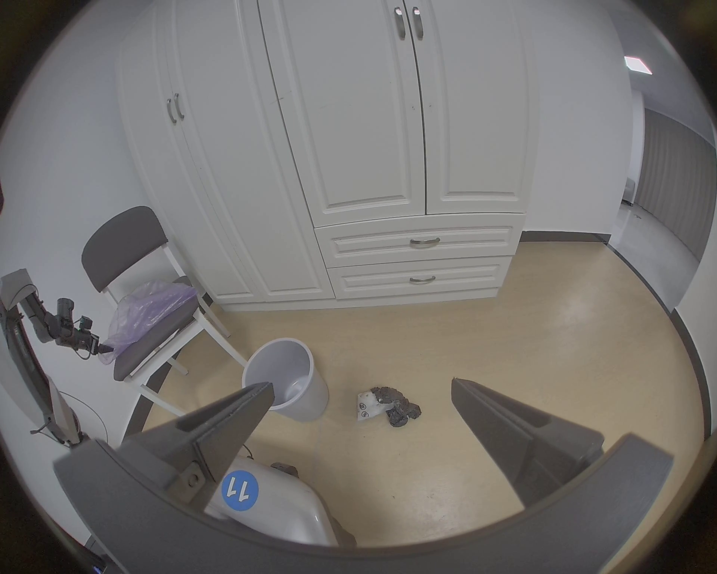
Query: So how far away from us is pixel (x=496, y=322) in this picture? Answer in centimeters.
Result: 75.4 cm
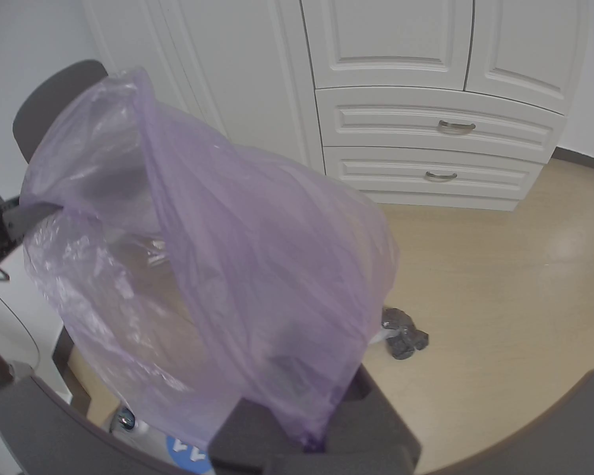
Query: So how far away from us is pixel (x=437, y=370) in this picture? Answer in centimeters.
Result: 40.8 cm
